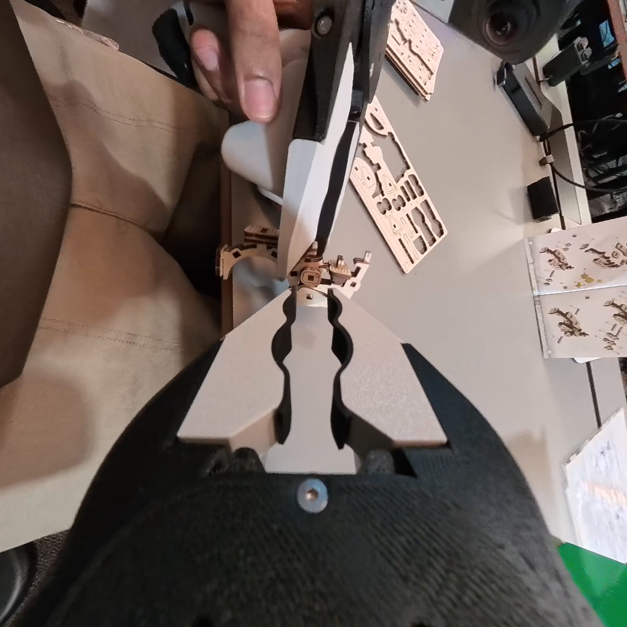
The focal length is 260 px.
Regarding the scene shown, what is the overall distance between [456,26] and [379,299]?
6.55 inches

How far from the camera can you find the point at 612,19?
1255 millimetres

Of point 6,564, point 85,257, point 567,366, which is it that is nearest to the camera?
point 85,257

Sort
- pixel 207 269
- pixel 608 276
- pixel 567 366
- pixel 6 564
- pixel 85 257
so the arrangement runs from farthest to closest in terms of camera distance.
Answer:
pixel 6 564 → pixel 567 366 → pixel 608 276 → pixel 207 269 → pixel 85 257

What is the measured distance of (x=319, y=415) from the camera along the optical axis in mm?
185

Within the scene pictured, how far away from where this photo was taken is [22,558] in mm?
554

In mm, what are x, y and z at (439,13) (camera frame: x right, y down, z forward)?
(66, -157, 137)

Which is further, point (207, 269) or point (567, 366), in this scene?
point (567, 366)

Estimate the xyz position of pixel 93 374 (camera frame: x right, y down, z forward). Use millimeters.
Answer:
(-153, 42, 184)

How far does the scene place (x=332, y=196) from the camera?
0.536 ft

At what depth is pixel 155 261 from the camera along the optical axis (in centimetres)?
21.9

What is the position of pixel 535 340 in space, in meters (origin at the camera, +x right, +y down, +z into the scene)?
(0.305, 0.037, 0.361)

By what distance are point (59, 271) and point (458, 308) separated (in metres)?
0.34

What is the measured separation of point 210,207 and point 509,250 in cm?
38.6

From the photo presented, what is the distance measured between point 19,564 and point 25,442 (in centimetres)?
72.6

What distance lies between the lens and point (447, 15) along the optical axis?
0.14 metres

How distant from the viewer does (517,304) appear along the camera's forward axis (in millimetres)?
350

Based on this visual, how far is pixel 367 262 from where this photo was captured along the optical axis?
0.16 m

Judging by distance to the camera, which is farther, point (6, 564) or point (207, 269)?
point (6, 564)

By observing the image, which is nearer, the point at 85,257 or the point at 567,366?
the point at 85,257

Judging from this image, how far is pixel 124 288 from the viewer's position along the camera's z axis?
197 mm

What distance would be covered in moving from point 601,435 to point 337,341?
0.59 meters
